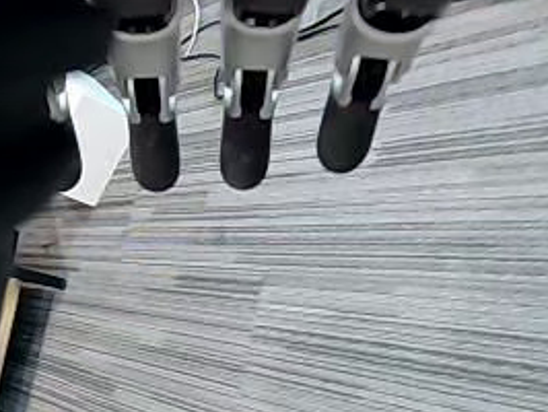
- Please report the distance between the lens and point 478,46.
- It's 81.5 centimetres away.
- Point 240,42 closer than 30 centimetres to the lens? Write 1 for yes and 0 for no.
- 1
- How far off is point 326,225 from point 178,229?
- They're about 28.2 centimetres apart.
